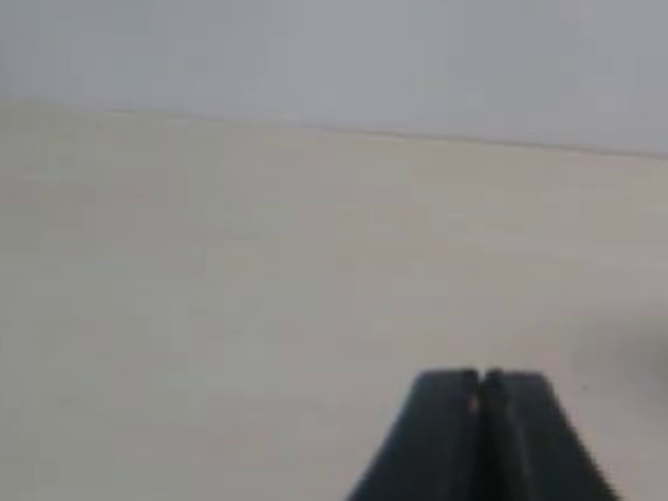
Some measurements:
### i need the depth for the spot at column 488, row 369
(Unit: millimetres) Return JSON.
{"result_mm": 507}

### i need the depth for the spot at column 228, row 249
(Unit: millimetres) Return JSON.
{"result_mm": 587}

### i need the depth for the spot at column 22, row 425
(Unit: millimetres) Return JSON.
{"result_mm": 481}

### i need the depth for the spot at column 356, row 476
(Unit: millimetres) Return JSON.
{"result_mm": 457}

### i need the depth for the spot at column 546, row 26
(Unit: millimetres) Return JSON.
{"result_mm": 644}

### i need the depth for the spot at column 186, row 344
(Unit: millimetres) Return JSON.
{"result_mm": 523}

